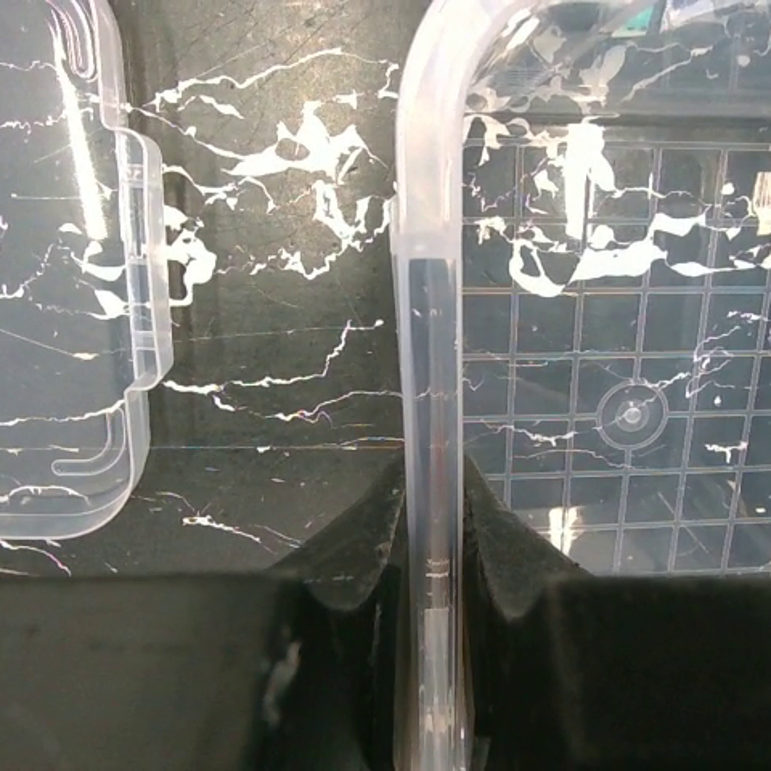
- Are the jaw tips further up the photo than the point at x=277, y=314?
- No
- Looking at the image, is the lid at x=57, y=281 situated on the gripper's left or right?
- Left
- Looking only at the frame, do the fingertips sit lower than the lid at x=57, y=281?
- Yes
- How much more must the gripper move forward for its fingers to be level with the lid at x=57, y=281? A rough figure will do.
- Roughly 3 in
